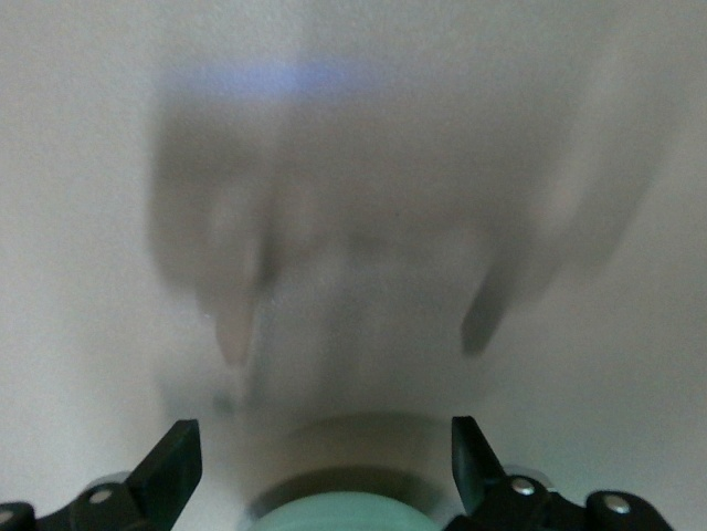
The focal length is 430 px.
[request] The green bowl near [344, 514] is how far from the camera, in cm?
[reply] Approximately 18.1 cm.
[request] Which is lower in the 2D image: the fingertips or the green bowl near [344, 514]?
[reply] The green bowl near [344, 514] is lower in the 2D image.
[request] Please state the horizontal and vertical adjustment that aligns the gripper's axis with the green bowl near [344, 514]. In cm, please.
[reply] You'd move 0.6 cm right and 4.7 cm down.
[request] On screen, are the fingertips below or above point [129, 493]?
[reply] The fingertips appear above point [129, 493] in the photo.
